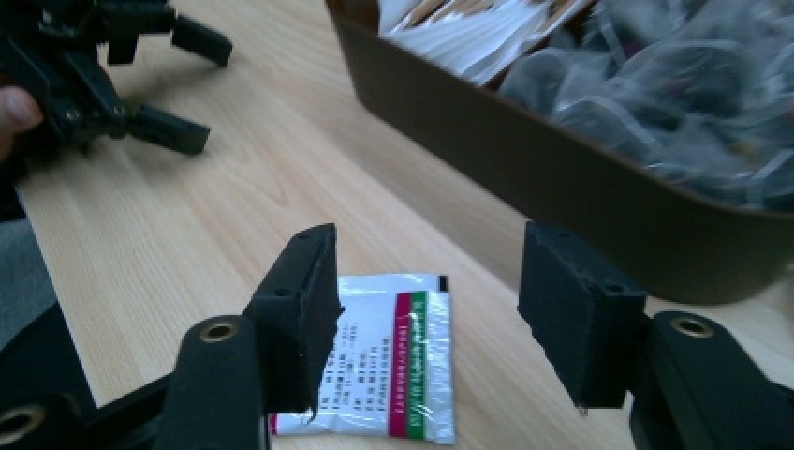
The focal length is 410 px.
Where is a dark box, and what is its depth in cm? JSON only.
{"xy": [705, 250], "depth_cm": 12.9}
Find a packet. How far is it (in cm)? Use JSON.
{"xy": [386, 396], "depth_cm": 15.7}
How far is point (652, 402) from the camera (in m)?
0.066
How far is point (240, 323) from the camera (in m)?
0.068
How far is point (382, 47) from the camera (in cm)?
19.4
